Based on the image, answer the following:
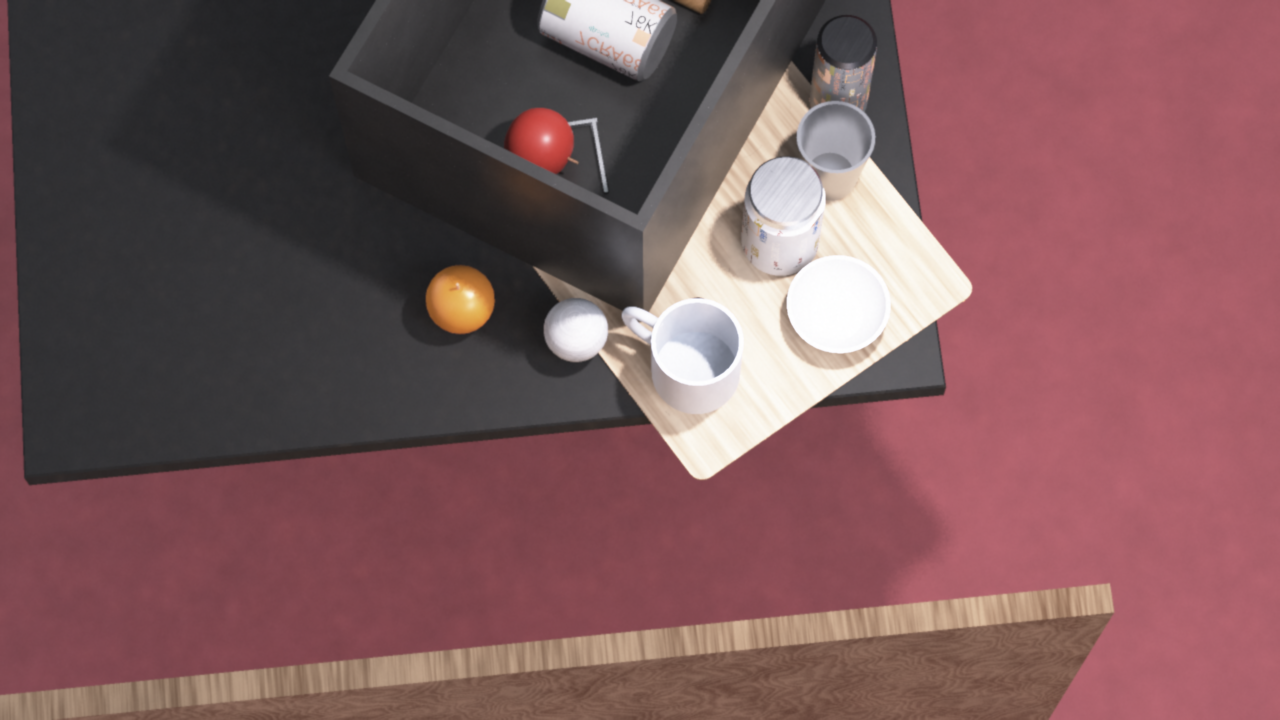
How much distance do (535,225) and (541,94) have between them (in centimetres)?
20.1

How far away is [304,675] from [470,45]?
92.1cm

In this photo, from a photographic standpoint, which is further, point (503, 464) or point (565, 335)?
point (503, 464)

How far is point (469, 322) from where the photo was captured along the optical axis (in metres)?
2.590

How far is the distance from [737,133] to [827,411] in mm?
762

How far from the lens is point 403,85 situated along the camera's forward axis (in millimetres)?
2645

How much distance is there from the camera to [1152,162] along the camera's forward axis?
342.7cm

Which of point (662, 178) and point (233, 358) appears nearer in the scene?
point (662, 178)

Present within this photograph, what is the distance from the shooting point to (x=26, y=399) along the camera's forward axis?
261.0cm

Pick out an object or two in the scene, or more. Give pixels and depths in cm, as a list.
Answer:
- ball [575,329]: 256.8 cm
- hex key [597,149]: 267.4 cm

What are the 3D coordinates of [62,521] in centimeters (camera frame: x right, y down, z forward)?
(-64.9, 18.1, 329.0)

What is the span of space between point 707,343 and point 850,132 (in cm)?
23.0

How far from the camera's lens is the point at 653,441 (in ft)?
10.885

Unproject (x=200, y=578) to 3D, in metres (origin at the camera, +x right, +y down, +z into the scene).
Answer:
(-0.490, 0.244, 3.268)

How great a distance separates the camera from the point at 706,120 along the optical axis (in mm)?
2453

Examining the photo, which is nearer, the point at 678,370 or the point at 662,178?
the point at 662,178

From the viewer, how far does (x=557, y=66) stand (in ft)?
8.884

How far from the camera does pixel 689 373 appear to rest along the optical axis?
8.558ft
